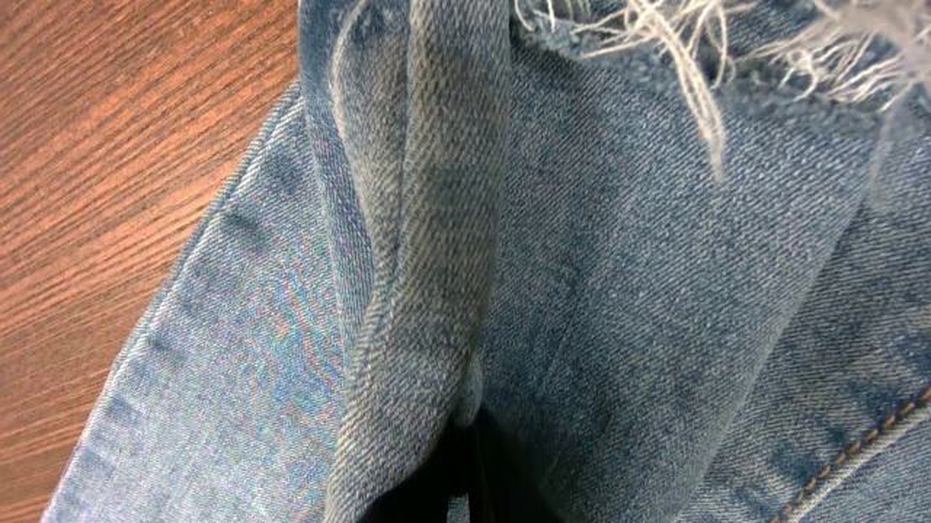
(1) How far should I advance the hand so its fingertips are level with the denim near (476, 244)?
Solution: 1 cm
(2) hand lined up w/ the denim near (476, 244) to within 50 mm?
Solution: yes
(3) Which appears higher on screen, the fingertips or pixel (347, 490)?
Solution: the fingertips
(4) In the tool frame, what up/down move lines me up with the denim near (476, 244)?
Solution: 4 cm up
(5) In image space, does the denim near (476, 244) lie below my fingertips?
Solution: no
